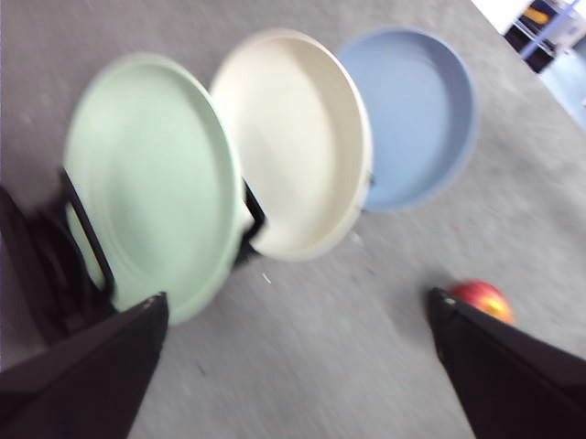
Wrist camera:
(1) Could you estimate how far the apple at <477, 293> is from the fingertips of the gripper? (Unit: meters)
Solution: 0.368
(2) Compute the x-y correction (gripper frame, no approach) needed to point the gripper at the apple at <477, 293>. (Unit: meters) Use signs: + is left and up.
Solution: [-0.189, -0.157]
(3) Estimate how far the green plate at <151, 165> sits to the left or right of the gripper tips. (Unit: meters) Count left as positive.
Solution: +0.126
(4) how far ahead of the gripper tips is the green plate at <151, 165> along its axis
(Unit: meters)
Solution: 0.235
